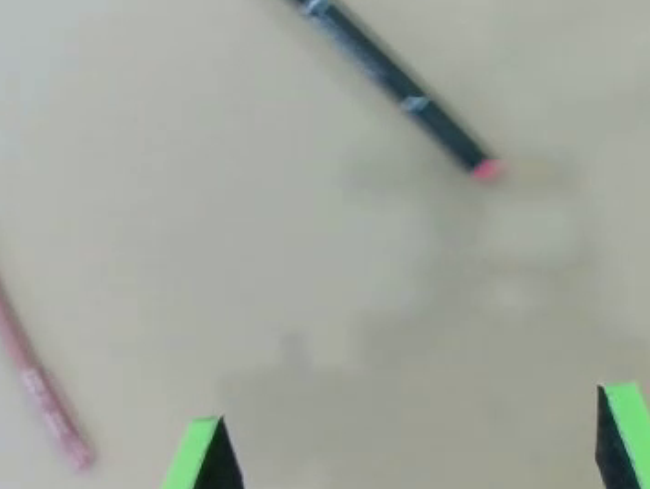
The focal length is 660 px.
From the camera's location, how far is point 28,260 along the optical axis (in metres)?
0.269

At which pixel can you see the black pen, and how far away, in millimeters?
[363, 52], 230 millimeters

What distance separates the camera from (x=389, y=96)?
237mm

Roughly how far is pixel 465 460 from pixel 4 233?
215mm

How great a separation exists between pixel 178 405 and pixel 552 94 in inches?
7.32

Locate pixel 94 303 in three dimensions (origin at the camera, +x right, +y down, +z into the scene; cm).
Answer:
(-9.5, 2.4, 26.3)

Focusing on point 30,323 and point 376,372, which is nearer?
point 376,372

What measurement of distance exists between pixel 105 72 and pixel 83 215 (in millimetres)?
59

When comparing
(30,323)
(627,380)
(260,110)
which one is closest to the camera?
(627,380)

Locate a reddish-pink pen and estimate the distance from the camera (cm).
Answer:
[13, 323], 27.2 cm

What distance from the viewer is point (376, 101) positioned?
0.238m

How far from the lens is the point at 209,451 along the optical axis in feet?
0.463

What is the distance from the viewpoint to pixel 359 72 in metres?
0.239

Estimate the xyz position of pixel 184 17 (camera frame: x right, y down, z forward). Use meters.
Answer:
(-0.058, -0.090, 0.253)

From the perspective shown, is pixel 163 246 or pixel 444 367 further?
pixel 163 246

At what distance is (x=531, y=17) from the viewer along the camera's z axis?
22.6cm

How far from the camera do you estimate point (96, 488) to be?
0.872ft

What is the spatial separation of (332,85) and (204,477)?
0.507 feet

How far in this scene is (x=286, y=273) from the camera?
246 millimetres
